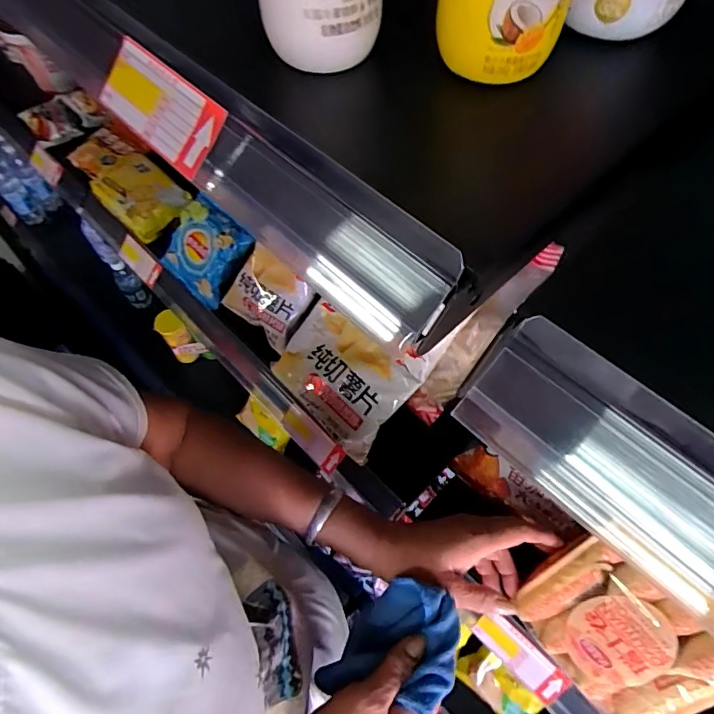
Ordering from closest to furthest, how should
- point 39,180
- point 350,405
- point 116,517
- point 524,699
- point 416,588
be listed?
point 116,517
point 416,588
point 350,405
point 524,699
point 39,180

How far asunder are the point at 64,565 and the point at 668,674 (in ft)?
1.41

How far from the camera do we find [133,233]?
69.7 cm

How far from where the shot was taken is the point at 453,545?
40.4 cm

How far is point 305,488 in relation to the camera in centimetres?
44.2

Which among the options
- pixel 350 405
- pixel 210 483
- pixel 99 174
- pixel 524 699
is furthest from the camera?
pixel 524 699

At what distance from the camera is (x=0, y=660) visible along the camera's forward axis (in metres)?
0.19

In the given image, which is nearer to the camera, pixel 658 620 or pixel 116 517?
pixel 116 517

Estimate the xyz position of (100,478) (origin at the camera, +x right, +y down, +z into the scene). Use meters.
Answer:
(-0.147, 0.070, 0.279)

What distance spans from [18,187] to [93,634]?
5.103ft

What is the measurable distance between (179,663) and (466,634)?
781 mm

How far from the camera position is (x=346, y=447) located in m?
0.54

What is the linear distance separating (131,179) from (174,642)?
0.65 metres

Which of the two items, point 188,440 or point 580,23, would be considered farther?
point 188,440

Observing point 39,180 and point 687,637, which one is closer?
point 687,637

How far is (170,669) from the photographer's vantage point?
261mm

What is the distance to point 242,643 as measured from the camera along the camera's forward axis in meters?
0.32

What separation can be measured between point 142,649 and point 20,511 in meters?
0.09

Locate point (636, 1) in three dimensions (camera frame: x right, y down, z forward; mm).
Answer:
(133, -169, 230)

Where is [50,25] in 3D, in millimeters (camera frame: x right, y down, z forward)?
(-191, -206, 301)

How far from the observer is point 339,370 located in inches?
21.29

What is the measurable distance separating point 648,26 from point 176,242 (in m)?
0.57

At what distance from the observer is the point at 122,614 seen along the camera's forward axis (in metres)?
0.25
